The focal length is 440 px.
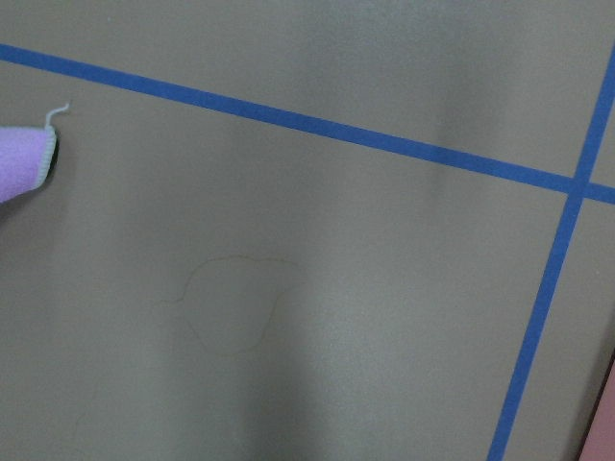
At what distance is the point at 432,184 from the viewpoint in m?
0.280

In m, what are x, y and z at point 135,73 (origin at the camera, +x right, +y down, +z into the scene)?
(-0.110, -0.099, 0.282)

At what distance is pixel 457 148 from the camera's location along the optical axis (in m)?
0.276

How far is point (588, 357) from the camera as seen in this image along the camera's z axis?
28.6 centimetres

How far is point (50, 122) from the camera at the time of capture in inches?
11.33

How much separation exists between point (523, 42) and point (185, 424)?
12.94 inches

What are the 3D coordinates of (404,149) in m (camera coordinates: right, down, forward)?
(0.060, -0.050, 0.278)

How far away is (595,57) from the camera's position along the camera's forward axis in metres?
0.267

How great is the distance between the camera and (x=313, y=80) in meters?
0.277

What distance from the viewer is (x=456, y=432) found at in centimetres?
29.5

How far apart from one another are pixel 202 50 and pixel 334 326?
0.195m

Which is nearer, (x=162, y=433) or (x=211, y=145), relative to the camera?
(x=211, y=145)

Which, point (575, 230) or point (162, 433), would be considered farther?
point (162, 433)

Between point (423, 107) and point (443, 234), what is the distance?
8.1cm

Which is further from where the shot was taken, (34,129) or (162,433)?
(162,433)

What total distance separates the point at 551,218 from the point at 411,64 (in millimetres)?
129

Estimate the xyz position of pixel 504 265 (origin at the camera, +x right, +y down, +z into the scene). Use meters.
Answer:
(0.125, 0.023, 0.282)

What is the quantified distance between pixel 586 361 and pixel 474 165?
0.147m

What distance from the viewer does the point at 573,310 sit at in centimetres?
28.3

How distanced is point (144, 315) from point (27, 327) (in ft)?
0.273

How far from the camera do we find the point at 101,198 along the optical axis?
0.292 metres
